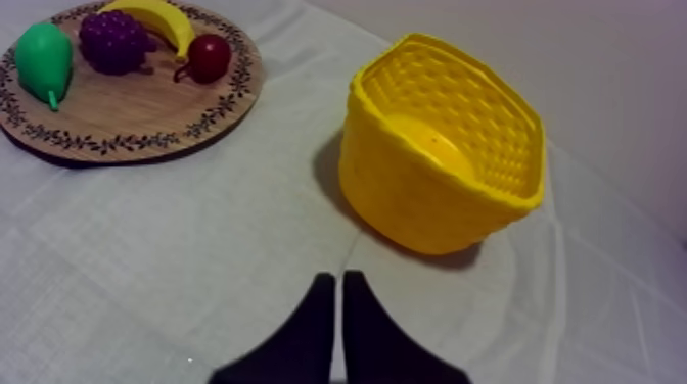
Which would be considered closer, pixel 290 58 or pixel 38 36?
pixel 38 36

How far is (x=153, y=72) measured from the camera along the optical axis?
0.372 m

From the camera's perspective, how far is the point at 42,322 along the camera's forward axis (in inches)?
7.40

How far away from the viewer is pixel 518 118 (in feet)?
1.361

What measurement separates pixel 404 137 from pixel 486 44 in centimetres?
38.2

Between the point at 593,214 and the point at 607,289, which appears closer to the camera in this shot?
the point at 607,289

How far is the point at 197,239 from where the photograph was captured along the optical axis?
0.906 ft

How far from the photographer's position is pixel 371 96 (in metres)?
0.382

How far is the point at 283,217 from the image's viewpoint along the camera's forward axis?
31.9 cm

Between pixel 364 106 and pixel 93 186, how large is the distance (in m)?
0.221

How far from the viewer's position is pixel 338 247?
1.042ft

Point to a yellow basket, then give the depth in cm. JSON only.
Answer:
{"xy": [440, 204], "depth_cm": 28.2}

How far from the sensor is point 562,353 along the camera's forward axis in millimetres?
324

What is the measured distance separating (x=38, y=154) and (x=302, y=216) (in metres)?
0.240

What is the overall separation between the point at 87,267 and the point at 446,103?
0.399m

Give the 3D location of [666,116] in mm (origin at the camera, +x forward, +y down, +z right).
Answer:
(512, -130, 528)

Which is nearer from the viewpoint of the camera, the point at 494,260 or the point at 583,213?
the point at 494,260

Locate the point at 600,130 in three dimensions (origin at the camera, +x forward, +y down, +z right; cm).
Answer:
(56.4, -10.6, 40.9)
